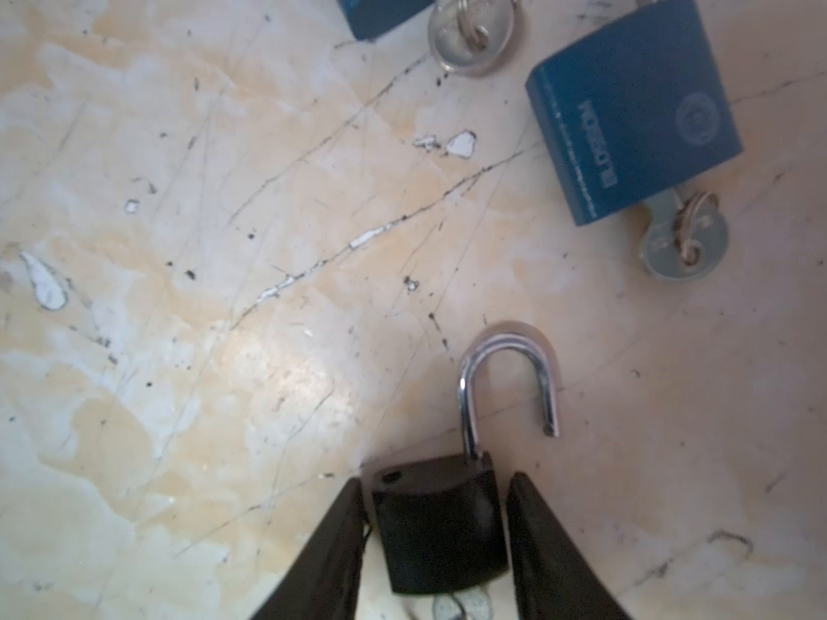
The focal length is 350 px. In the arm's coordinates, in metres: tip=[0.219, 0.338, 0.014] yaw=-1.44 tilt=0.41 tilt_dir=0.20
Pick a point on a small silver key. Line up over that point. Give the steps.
Small silver key: pixel (472, 27)
Going straight down, the gripper lands at: (428, 501)
Error right in the image ≈ 0.010 m
Error up in the image ≈ 0.109 m
Image right, in the arm's axes = (cos(yaw), sin(yaw)) = (cos(-1.44), sin(-1.44)) = (0.130, -0.991)
Image up, in the arm's axes = (-sin(yaw), cos(yaw)) = (0.991, 0.130)
Move = error right · image right + error up · image up = 0.010 · (0.130, -0.991) + 0.109 · (0.991, 0.130) = (0.109, 0.004) m
Target = tip + move = (0.219, 0.338) + (0.109, 0.004) = (0.328, 0.342) m
Length of the move = √(0.109² + 0.004²) = 0.109 m
Lined up before moving (within 0.02 m)? 0.109 ≥ 0.02, so no
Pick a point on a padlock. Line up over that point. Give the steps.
Padlock: pixel (627, 95)
Going straight down, the gripper lands at: (428, 501)
Error right in the image ≈ 0.042 m
Error up in the image ≈ 0.092 m
Image right, in the arm's axes = (cos(yaw), sin(yaw)) = (cos(-1.44), sin(-1.44)) = (0.130, -0.991)
Image up, in the arm's axes = (-sin(yaw), cos(yaw)) = (0.991, 0.130)
Move = error right · image right + error up · image up = 0.042 · (0.130, -0.991) + 0.092 · (0.991, 0.130) = (0.097, -0.030) m
Target = tip + move = (0.219, 0.338) + (0.097, -0.030) = (0.316, 0.308) m
Length of the move = √(0.097² + (-0.030)²) = 0.102 m
Lined up before moving (within 0.02 m)? 0.102 ≥ 0.02, so no
